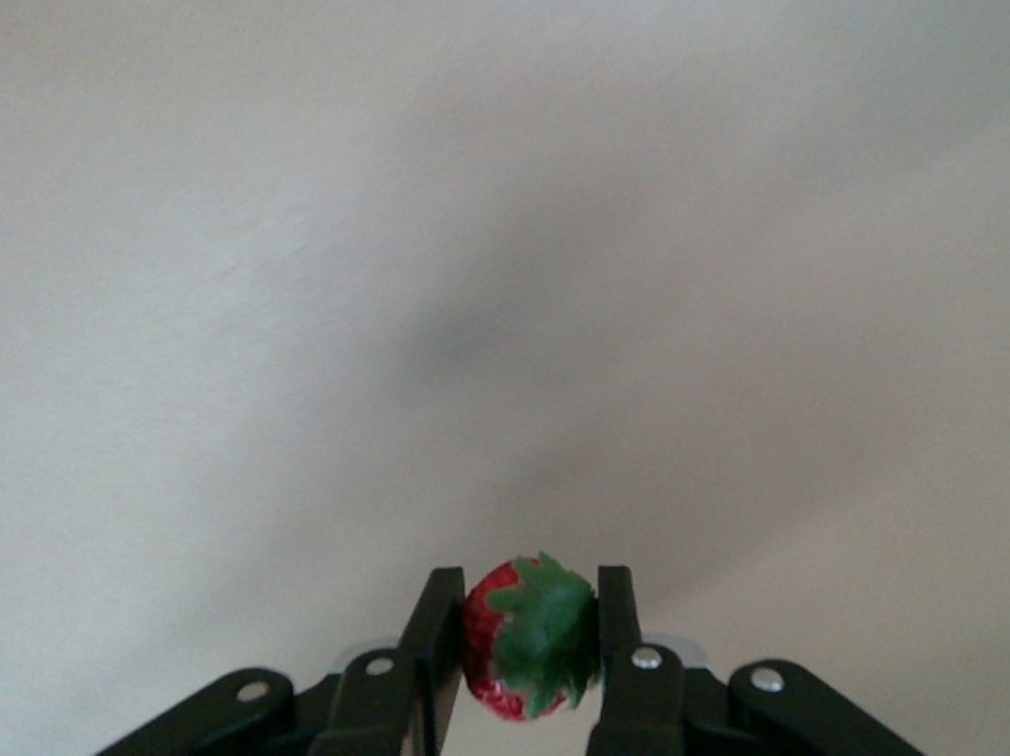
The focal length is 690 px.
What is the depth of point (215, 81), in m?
0.285
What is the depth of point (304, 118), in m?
0.290
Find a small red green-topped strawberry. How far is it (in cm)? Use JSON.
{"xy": [530, 613], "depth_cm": 13.6}
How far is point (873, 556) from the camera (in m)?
0.377
